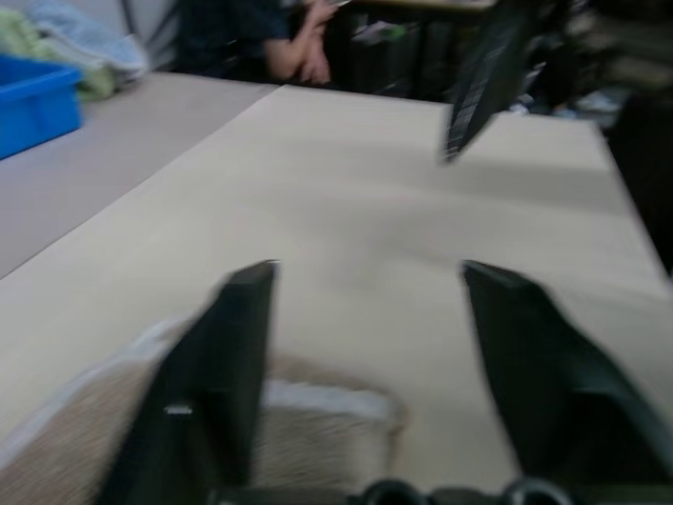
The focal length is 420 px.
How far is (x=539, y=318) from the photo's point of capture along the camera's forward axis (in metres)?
0.075

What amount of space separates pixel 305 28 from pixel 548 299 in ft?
3.664

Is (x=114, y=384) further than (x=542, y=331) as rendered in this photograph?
Yes

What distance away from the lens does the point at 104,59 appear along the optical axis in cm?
49.1

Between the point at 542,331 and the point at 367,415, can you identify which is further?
the point at 367,415

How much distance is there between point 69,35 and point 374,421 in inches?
22.35

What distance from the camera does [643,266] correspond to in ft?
0.858

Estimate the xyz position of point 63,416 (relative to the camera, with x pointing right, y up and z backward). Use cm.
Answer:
(-10.0, -6.0, -15.0)

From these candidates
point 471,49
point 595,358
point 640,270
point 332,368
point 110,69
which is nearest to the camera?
point 595,358

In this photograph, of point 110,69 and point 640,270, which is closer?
point 640,270

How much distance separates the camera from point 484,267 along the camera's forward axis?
98 mm

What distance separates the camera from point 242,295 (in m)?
0.079

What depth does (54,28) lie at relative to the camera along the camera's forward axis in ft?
1.585

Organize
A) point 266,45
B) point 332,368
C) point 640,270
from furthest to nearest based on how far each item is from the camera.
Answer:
1. point 266,45
2. point 640,270
3. point 332,368

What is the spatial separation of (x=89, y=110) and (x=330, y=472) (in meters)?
0.531

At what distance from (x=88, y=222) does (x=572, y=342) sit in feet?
1.048

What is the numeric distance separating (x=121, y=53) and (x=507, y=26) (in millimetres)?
543

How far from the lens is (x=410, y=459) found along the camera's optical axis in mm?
156

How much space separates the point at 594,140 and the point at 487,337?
46.2 centimetres

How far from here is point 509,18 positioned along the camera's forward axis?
13.5cm

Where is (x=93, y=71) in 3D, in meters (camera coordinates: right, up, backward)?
(-0.290, 0.219, -0.489)

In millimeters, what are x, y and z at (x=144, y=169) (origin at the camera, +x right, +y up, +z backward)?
(-171, 76, -368)

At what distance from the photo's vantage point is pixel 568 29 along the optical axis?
0.144 meters
